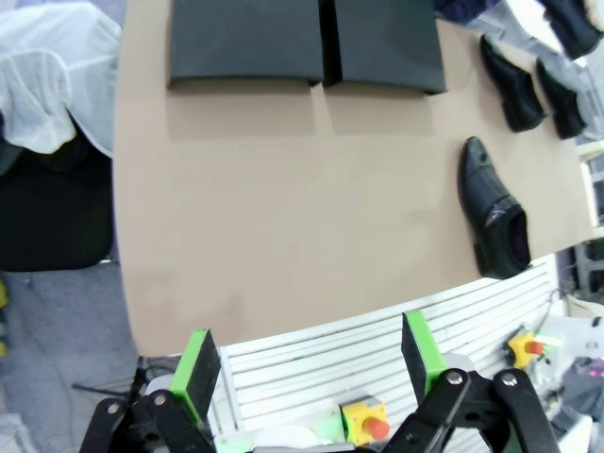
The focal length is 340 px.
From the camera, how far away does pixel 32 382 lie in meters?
0.96

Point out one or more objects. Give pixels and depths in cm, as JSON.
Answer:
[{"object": "white slatted panel", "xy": [377, 350], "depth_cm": 65.3}]

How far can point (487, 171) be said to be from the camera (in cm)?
56.4

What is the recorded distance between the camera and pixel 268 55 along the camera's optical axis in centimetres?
42.5

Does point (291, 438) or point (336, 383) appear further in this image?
point (336, 383)

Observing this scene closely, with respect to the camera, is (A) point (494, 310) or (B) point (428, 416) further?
(A) point (494, 310)

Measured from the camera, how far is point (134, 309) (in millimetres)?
394

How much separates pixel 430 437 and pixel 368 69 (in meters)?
0.51

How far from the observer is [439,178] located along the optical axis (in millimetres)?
581

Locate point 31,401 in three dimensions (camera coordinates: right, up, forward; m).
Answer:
(-1.119, -0.692, 0.941)

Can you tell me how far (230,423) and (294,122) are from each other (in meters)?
0.53

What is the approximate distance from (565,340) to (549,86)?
729 mm

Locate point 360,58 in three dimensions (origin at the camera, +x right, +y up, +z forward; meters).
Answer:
(0.085, 0.265, 0.473)

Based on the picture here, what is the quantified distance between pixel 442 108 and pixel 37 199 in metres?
1.10

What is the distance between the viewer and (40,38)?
518 millimetres

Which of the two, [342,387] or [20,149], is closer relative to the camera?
[342,387]

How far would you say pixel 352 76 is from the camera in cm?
47.1

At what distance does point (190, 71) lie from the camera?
1.285ft
